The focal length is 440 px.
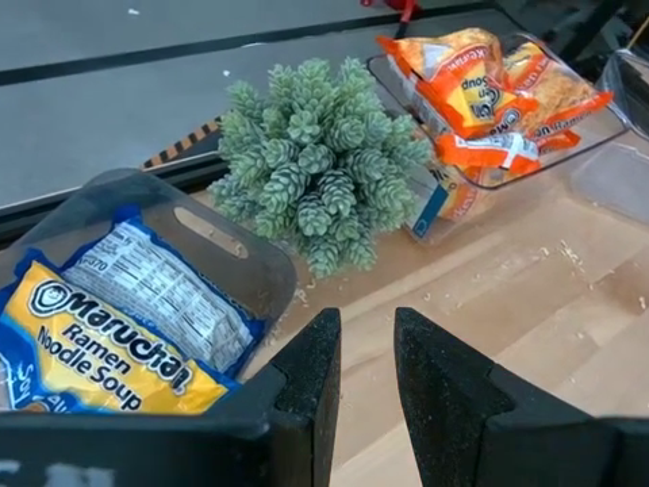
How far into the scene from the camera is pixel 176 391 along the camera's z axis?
234mm

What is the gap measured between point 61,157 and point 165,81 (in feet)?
1.65

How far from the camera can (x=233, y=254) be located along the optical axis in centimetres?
29.7

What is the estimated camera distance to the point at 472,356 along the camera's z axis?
0.08 m

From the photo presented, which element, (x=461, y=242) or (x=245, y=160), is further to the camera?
(x=461, y=242)

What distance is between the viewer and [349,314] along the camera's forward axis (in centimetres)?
35.2

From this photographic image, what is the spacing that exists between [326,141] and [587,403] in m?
0.31

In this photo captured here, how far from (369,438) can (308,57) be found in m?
1.92

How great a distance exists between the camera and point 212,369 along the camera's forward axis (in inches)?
9.84

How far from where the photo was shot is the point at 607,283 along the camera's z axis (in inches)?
17.51

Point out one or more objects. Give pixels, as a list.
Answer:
- clear bin [591, 129]

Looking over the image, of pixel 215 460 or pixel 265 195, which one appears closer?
pixel 215 460

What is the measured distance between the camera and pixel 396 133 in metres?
0.31

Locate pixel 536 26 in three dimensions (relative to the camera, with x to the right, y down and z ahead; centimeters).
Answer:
(126.5, -129.7, 260.6)

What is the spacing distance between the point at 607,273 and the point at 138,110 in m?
1.54

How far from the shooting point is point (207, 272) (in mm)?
305

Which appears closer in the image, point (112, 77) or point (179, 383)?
point (179, 383)

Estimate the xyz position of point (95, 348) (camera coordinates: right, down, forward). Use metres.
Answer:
(-0.116, 0.053, 0.220)
